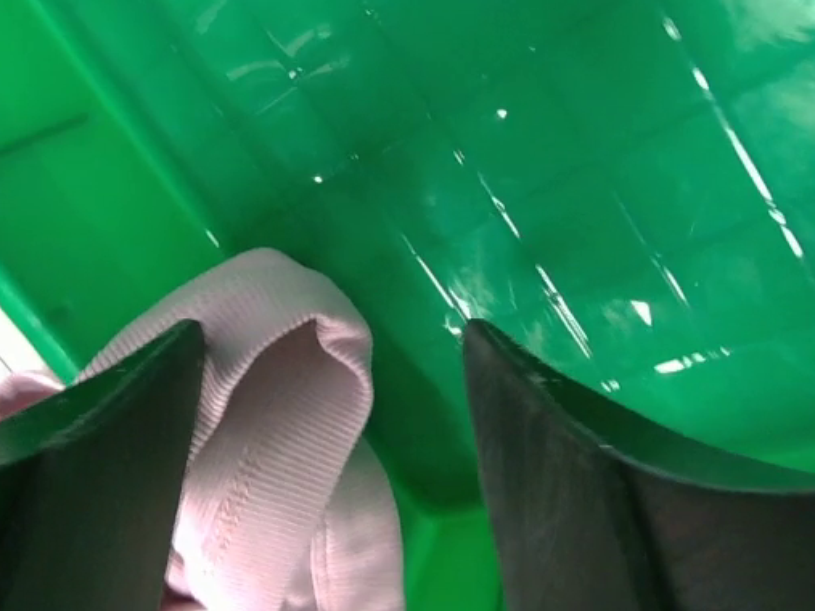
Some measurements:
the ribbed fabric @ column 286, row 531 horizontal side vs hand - Left.
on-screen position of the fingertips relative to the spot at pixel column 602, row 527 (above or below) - Above.
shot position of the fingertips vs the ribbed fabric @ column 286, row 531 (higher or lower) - Higher.
